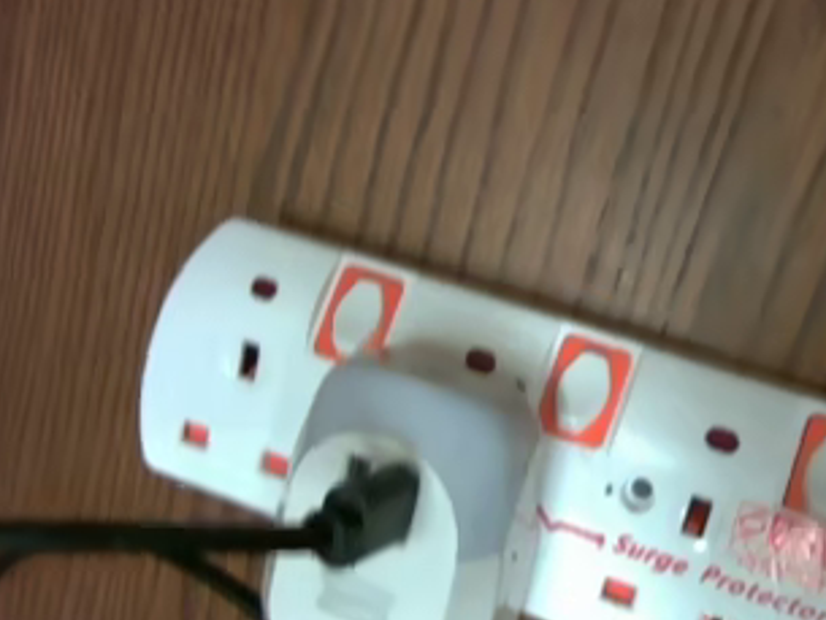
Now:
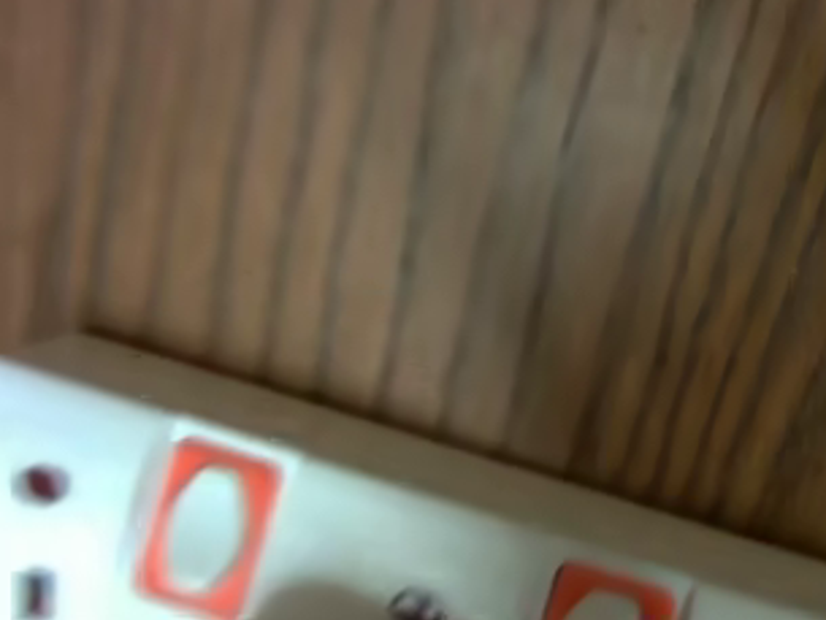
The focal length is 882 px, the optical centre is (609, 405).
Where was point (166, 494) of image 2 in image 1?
[335, 294]
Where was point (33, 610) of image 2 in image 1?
[244, 371]
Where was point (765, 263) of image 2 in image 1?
[694, 175]
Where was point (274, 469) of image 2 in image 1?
[401, 282]
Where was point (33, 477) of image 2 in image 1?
[257, 284]
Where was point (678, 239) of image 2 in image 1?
[644, 161]
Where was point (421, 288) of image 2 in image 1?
[492, 191]
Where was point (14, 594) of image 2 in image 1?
[236, 358]
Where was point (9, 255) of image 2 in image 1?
[240, 173]
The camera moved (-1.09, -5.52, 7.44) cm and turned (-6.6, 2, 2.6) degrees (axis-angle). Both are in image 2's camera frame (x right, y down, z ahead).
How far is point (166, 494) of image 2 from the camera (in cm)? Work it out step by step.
In image 1: (335, 294)
Lens distortion: small
Corrected for the turn = (335, 294) rotated by (6.6, -2, -2.6) degrees = (287, 201)
Parallax in y = 201 - 494 = -293 px
Pixels from centre = 201 - 405 = -204 px
Depth = (focal length × move down - pixels from centre × move ahead) / parallax = (882 × (-5.52) - (-204) × 7.44) / (-293) = (-4868.64 - (-1517.76)) / (-293) = -3350.88 / (-293) = 11.4 cm
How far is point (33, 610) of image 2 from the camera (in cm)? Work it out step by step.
In image 1: (244, 371)
Lens distortion: small
Corrected for the turn = (244, 371) rotated by (6.6, -2, -2.6) degrees = (200, 285)
Parallax in y = 285 - 610 = -325 px
Pixels from centre = 285 - 405 = -120 px
Depth = (focal length × move down - pixels from centre × move ahead) / parallax = (882 × (-5.52) - (-120) × 7.44) / (-325) = (-4868.64 - (-892.8)) / (-325) = -3975.84 / (-325) = 12.2 cm
